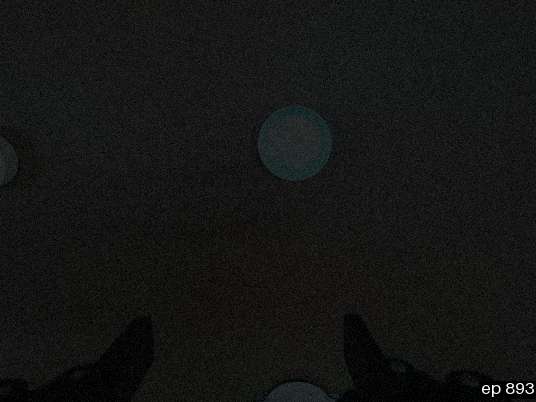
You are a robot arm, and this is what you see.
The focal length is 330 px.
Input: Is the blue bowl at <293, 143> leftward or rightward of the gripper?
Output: right
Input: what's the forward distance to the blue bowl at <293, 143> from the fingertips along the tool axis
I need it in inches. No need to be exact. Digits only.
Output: 16
